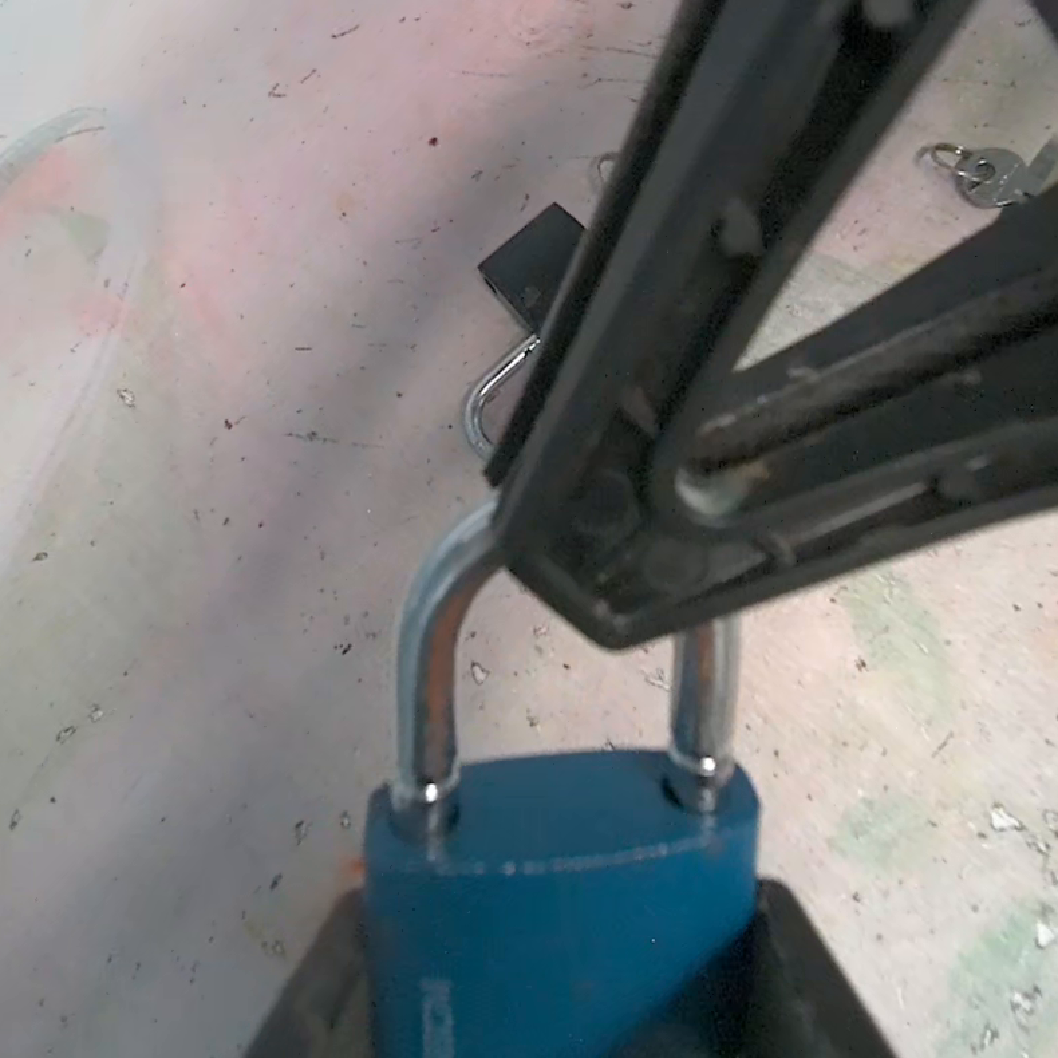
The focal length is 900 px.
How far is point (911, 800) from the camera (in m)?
0.19
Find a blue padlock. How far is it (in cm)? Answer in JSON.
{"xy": [559, 876], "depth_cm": 7.6}
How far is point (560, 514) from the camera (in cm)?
7.1
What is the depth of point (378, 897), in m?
0.08
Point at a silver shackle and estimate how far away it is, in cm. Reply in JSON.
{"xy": [417, 809], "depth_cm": 8.2}
